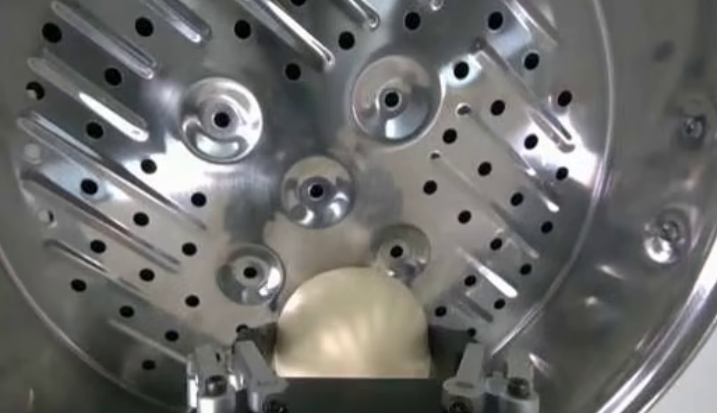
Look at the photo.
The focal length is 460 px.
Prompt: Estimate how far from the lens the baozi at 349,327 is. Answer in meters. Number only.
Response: 0.22

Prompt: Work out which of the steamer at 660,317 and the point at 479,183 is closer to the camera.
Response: steamer at 660,317

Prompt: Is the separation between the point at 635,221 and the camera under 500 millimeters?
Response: Yep

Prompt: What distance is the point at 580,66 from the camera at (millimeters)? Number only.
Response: 209

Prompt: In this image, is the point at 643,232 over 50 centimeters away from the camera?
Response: Nope

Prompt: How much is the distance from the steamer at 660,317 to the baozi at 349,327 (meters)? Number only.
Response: 0.13

